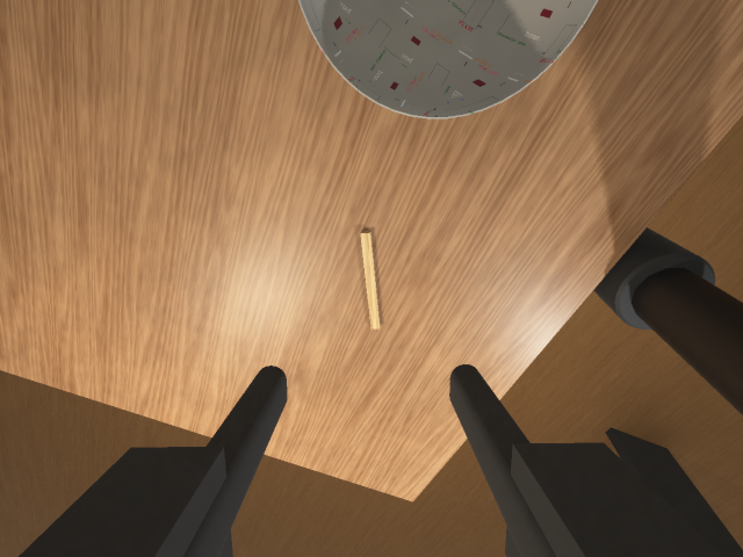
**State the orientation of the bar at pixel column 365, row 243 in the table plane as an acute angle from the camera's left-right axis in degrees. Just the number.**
85

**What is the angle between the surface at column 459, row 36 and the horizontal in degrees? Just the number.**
40

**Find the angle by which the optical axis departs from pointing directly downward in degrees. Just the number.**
29

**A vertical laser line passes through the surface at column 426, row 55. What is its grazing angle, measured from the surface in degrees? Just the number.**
47

